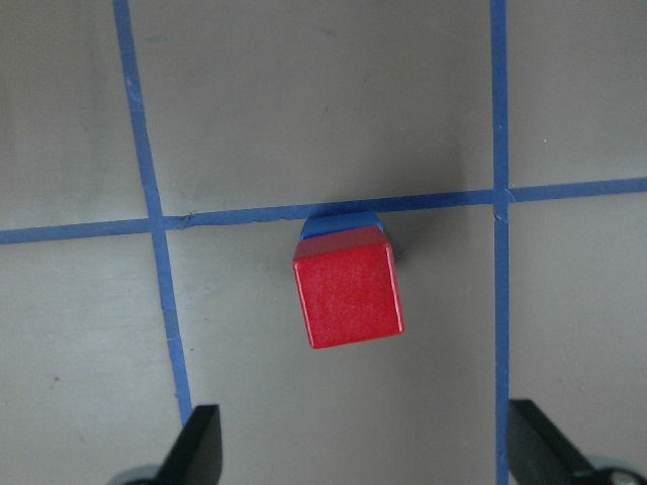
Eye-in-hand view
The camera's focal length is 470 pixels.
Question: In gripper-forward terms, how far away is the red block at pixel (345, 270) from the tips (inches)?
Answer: 3.0

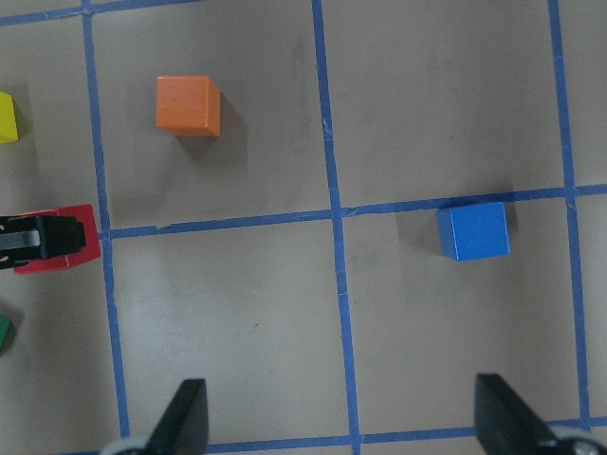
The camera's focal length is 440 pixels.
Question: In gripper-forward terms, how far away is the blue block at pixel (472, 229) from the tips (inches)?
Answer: 9.8

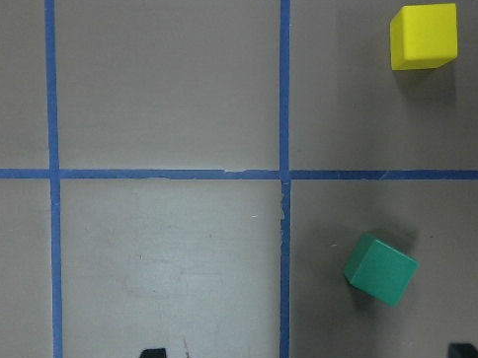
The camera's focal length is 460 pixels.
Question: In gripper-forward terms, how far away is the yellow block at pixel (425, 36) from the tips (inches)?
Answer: 11.0

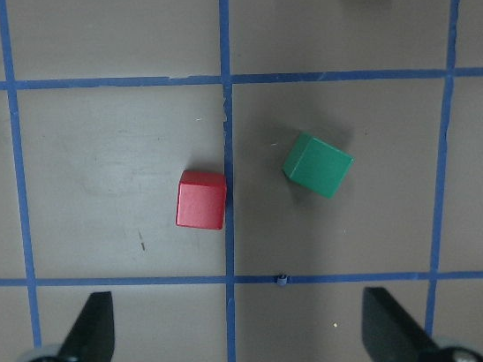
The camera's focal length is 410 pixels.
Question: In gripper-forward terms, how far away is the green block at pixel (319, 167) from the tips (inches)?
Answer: 10.0

